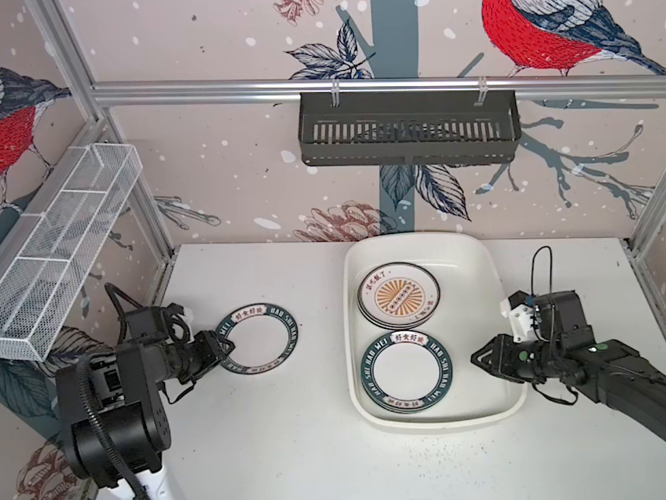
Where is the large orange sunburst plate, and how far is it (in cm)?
(395, 295), 110.8 cm
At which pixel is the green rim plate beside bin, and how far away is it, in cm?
(408, 371), 98.8 cm
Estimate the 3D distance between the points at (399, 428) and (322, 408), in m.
0.153
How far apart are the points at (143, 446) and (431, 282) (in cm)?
71.9
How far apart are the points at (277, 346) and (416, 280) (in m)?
0.345
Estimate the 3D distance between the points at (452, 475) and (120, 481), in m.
0.548
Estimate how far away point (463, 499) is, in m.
0.850
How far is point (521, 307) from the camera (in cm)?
81.7
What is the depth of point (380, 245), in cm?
110.0
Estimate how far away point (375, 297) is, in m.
1.108
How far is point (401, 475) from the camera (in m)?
0.880
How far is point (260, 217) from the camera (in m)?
1.233
